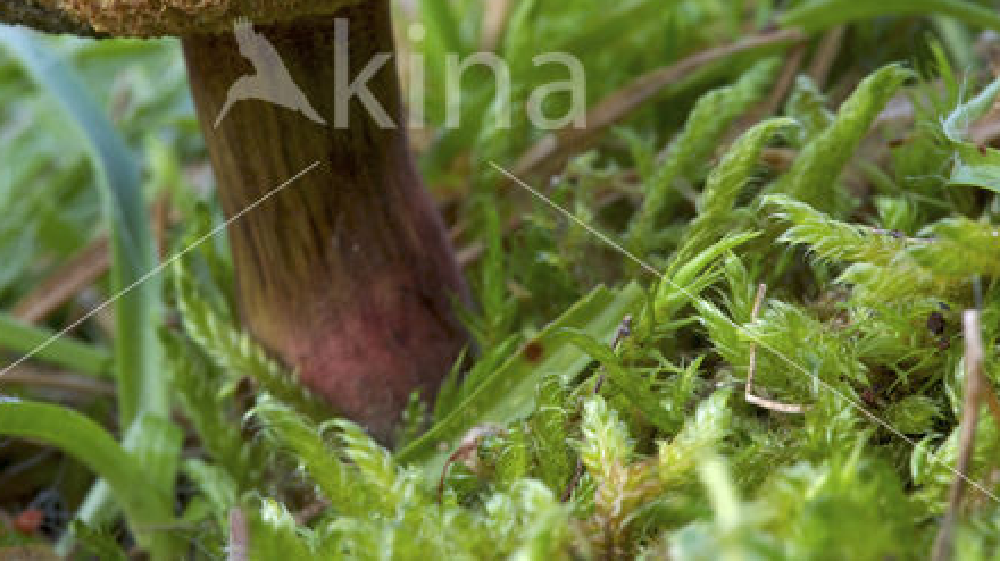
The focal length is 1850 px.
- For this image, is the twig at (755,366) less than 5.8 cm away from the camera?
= No
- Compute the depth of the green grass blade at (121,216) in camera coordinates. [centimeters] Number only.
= 16
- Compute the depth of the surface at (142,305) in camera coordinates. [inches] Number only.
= 6
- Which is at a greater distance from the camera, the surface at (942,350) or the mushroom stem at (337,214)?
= mushroom stem at (337,214)
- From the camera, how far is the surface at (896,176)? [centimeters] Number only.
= 15
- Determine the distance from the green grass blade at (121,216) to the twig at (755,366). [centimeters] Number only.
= 6
